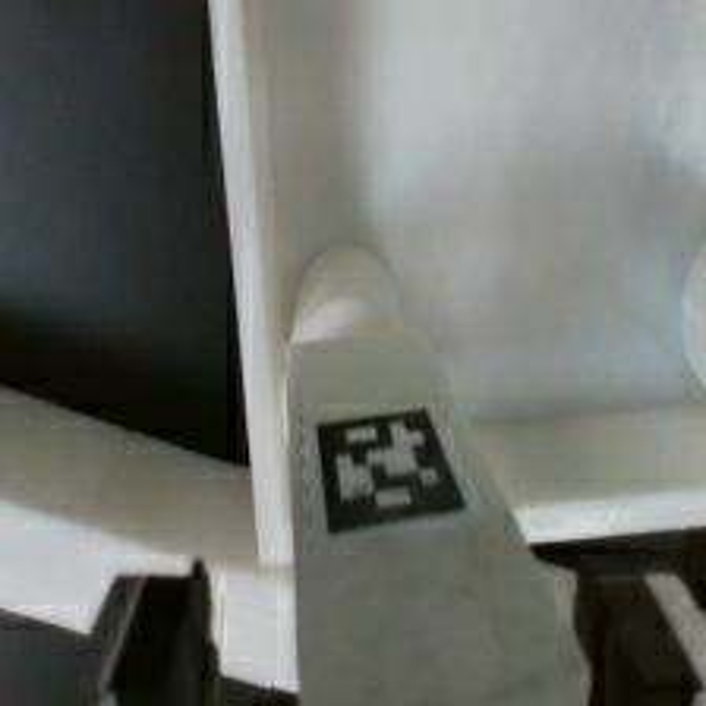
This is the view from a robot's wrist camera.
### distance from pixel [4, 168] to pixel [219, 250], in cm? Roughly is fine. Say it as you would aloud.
Six centimetres.

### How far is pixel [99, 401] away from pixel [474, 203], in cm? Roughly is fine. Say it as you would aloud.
Twelve centimetres.

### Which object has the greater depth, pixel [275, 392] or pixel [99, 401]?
Pixel [99, 401].

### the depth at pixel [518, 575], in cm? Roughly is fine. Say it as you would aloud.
Seven centimetres.

